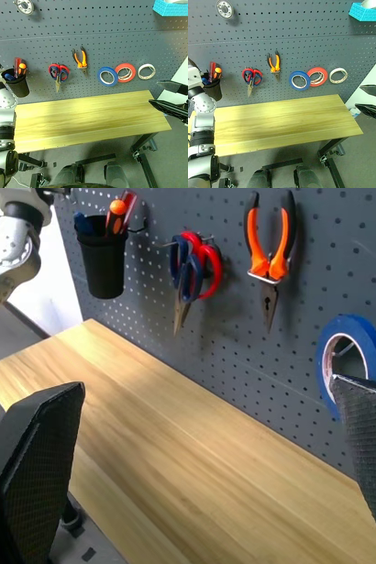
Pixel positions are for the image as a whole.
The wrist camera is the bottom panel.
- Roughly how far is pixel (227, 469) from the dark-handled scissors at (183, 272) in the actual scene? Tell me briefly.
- I'd say 284 mm.
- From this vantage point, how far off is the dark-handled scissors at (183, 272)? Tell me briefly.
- I'd say 473 mm.
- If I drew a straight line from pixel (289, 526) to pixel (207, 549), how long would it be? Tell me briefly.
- Approximately 106 mm.
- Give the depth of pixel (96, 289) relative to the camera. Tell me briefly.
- About 597 mm from the camera.
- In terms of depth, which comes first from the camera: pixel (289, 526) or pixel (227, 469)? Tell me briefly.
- I'd say pixel (289, 526).
